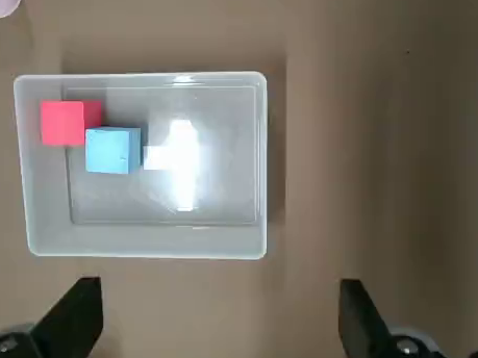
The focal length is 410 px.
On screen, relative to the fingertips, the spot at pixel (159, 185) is higher.
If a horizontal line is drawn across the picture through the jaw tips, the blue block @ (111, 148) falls above it.
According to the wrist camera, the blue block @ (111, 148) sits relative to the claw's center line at 0.8 centimetres up.
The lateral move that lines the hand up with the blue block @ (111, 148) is 18.1 centimetres to the left.
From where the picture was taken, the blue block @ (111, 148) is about 55.6 centimetres away.
